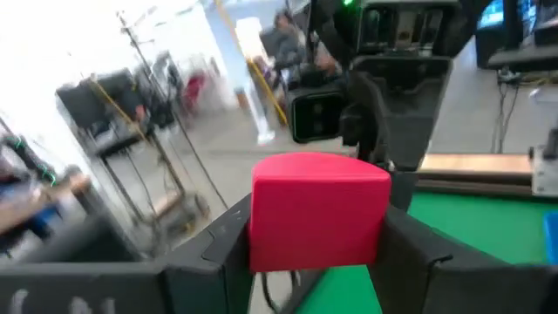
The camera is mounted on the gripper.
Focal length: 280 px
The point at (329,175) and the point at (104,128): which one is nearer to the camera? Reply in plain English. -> The point at (329,175) is in front.
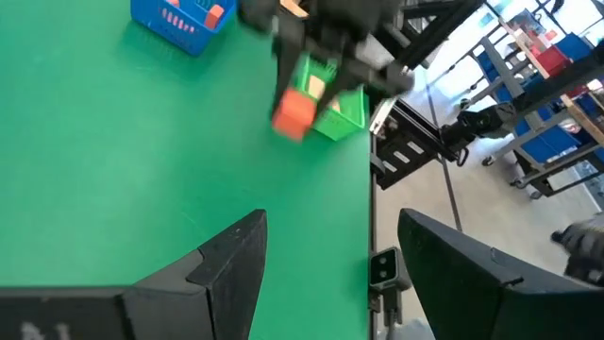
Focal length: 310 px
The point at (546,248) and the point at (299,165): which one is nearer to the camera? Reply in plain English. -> The point at (299,165) is in front.
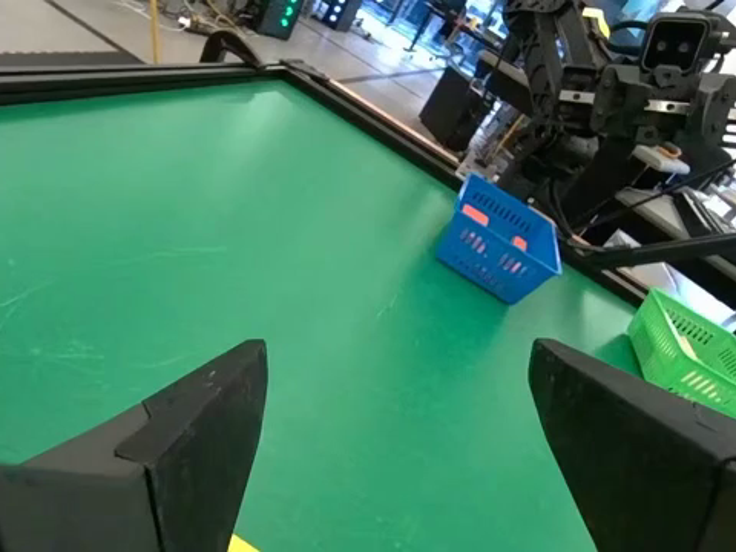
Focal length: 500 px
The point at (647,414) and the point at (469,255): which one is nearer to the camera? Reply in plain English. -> The point at (647,414) is in front.
